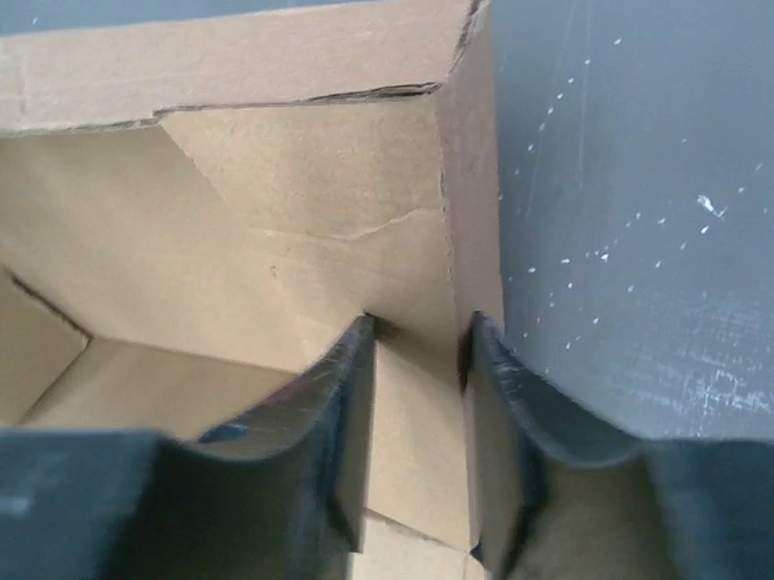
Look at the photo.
Query: What's the z-distance of the box located at <227, 187> from the camera, in cm?
Result: It's 13.1 cm away.
Query: State whether the box located at <227, 187> appears left or right of the gripper.
Result: Left for the box located at <227, 187>.
